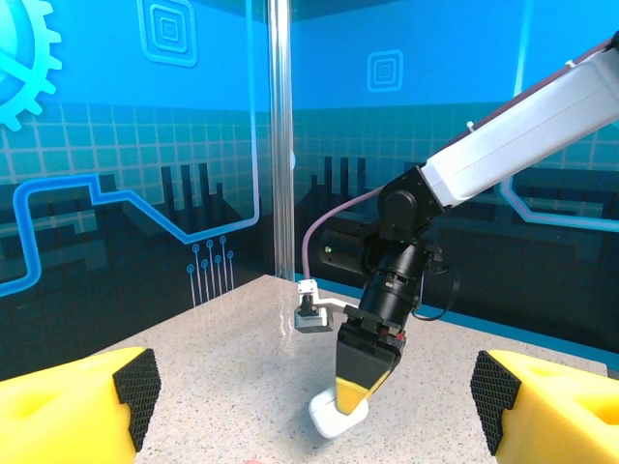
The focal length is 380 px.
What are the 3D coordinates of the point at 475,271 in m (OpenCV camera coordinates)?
(0.325, 0.078, 0.735)

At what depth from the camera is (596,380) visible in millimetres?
76

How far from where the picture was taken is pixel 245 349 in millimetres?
636

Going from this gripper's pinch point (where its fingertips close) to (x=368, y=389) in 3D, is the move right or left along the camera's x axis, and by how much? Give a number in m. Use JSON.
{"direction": "right", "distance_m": 0.057}

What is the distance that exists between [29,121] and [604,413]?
2.138 feet

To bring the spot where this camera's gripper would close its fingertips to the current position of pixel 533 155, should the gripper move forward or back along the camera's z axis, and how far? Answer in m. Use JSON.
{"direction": "forward", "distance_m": 0.240}

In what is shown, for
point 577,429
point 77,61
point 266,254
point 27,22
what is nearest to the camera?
point 577,429

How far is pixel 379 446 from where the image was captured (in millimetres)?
436

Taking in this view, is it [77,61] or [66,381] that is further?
[77,61]

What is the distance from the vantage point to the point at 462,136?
0.37 meters

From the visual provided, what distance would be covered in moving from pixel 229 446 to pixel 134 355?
0.42 m

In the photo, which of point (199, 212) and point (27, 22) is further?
point (199, 212)

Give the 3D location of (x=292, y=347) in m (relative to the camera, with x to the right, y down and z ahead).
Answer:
(-0.029, 0.197, 0.638)

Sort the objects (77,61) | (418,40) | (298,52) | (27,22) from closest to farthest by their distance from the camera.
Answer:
1. (27,22)
2. (77,61)
3. (418,40)
4. (298,52)

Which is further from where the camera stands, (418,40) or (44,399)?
(418,40)

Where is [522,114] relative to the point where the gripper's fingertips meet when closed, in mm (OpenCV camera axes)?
(188, -138, 237)

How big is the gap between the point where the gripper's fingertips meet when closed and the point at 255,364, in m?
0.54

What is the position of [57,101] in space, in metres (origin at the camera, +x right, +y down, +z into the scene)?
(-0.363, -0.186, 0.536)

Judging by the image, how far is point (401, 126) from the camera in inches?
29.79

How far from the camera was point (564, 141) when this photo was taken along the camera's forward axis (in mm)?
320

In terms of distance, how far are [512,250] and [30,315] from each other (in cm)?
79.9

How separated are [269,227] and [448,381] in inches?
21.93

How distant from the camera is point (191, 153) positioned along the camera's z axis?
0.73 metres

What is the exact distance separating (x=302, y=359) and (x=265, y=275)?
1.267ft

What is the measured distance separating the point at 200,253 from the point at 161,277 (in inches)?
3.91

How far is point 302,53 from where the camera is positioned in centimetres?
84.2

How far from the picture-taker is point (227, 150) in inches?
31.69
